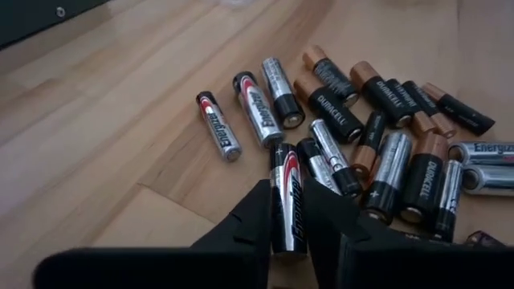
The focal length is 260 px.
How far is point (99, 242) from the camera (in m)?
0.096
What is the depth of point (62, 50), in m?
0.168
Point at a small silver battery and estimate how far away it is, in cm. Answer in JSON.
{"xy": [270, 135], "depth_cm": 12.3}
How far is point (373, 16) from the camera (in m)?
0.234
